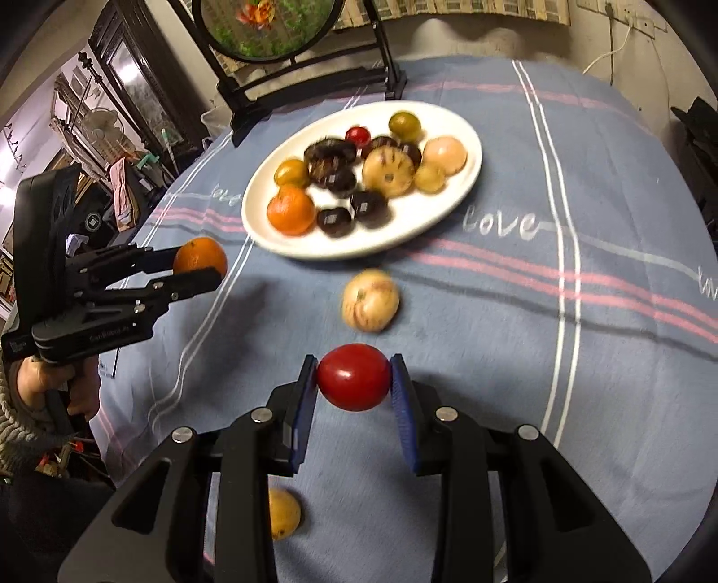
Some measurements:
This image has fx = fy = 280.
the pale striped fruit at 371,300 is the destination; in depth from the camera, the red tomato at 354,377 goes farther
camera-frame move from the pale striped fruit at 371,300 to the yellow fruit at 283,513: 5 centimetres left, 13 centimetres down and 5 centimetres back
